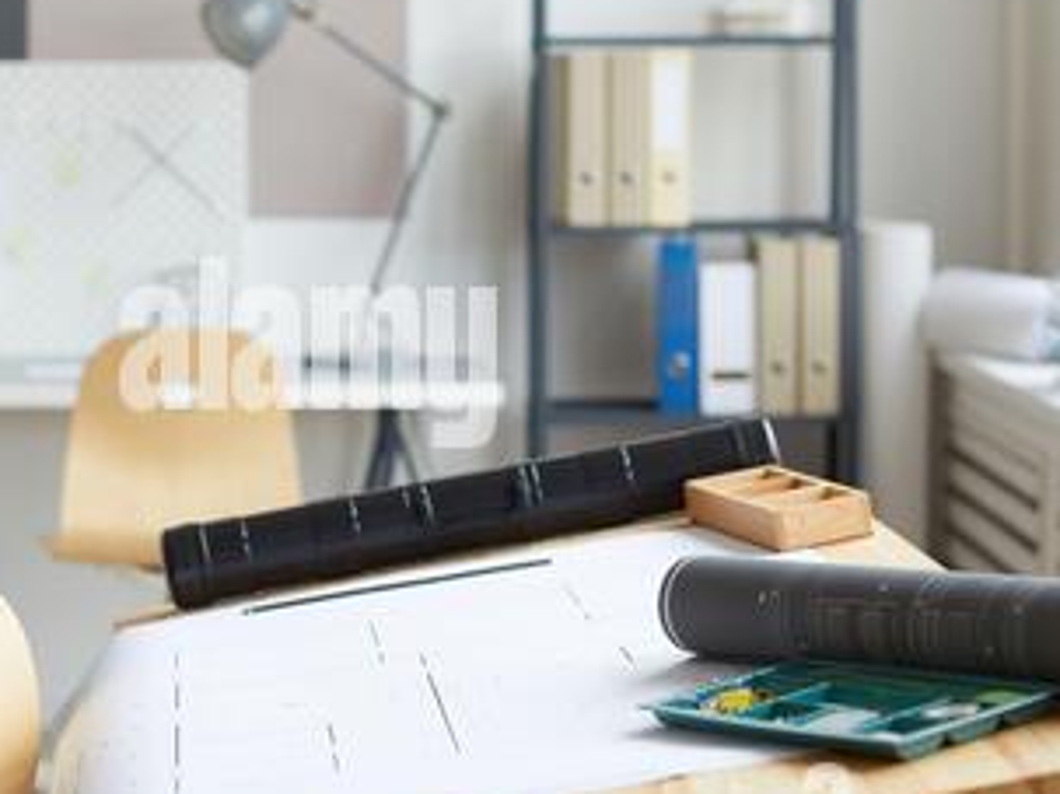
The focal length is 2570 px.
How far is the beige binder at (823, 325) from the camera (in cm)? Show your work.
Endpoints: (820, 236), (820, 414)
Actual span ≈ 34.1 cm
Span in pixels = 414 - 236 = 178 px
Distance = focal length * actual span / span in pixels = 2570 * 34.1 / 178 = 492.3 cm
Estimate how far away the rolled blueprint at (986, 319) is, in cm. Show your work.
Endpoints: (920, 313), (1050, 313)
Actual span ≈ 23.7 cm
Span in pixels = 1050 - 920 = 130 px
Distance = focal length * actual span / span in pixels = 2570 * 23.7 / 130 = 468.5 cm
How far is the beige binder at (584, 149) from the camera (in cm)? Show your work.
Endpoints: (582, 50), (581, 227)
Actual span ≈ 33.6 cm
Span in pixels = sqrt((582 - 581)^2 + (227 - 50)^2) = 177 px
Distance = focal length * actual span / span in pixels = 2570 * 33.6 / 177 = 487.9 cm
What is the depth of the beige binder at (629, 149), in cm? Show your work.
Endpoints: (629, 51), (629, 227)
Actual span ≈ 33.4 cm
Span in pixels = 227 - 51 = 176 px
Distance = focal length * actual span / span in pixels = 2570 * 33.4 / 176 = 487.7 cm
